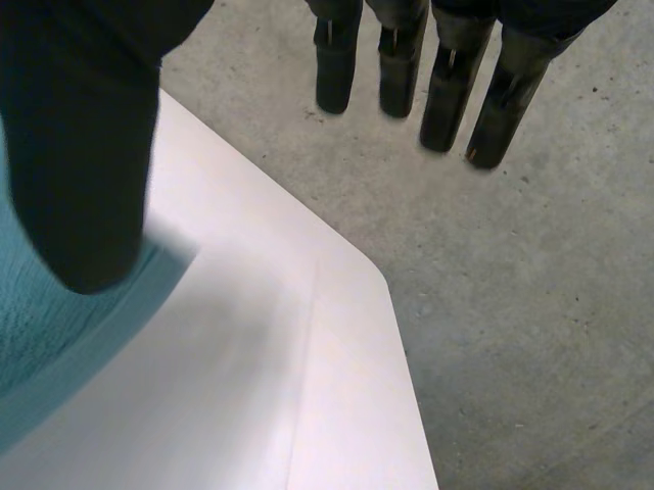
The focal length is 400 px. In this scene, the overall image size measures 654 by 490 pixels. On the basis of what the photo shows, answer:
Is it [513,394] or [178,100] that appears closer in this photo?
[178,100]

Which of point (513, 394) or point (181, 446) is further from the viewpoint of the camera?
point (513, 394)

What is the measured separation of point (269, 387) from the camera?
0.742 feet

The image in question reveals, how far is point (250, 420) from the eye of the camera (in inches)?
7.78

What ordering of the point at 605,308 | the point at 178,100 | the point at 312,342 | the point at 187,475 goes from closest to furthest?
the point at 187,475
the point at 312,342
the point at 178,100
the point at 605,308

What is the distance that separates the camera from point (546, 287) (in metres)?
0.641

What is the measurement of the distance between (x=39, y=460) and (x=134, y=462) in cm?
3.0

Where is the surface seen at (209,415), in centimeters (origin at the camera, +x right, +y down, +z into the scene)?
(-5.1, 7.9, 18.2)

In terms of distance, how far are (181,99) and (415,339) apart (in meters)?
0.525

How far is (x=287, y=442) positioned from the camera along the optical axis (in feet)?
0.672

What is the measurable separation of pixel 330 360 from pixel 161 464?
16.3 cm

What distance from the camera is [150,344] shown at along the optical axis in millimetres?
187

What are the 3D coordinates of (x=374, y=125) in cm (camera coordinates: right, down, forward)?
(7.2, -16.5, 56.7)

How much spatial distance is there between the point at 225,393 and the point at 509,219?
53.5 cm

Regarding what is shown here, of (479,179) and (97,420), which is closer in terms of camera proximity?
(97,420)

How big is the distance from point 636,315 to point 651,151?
0.875 feet

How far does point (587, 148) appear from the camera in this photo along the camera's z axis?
0.566 m

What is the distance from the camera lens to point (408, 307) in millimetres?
664

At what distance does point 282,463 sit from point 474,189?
50.3 cm

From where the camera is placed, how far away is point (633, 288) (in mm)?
632

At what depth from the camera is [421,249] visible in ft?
2.060

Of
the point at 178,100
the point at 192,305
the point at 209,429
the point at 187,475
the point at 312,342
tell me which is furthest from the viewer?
the point at 178,100

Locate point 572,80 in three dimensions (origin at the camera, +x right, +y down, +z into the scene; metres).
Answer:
(0.336, -0.218, 0.537)
